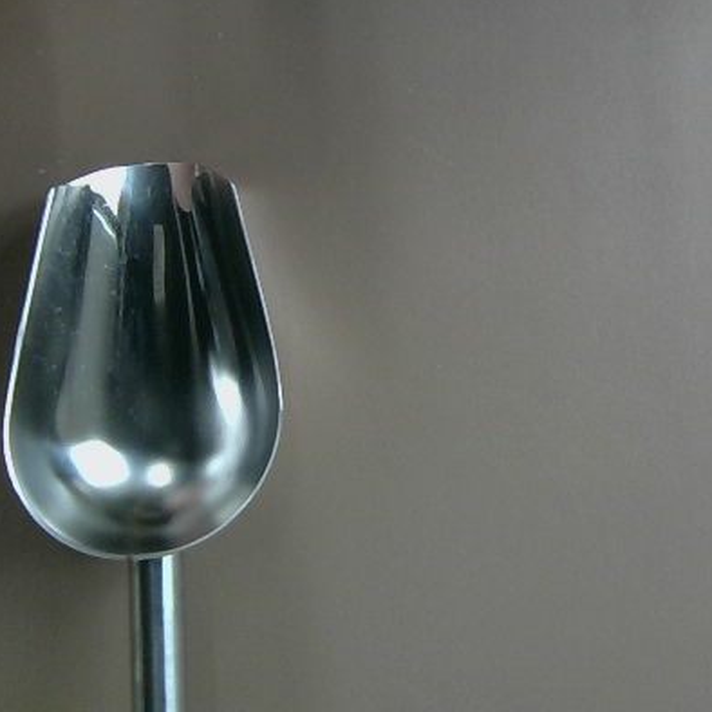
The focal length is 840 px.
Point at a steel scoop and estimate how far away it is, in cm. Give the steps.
Location: (143, 387)
Endpoints: (4, 416), (272, 452)
Size in the image = √((272 − 4)² + (452 − 416)²) = 270 px
Real size ≈ 9.7 cm
Distance from the camera = focal length × real size ÷ size in the image = 840 × 9.7 ÷ 270 = 30.2 cm
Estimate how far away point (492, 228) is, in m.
0.353
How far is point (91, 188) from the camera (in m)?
0.322
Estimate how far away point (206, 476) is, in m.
0.316
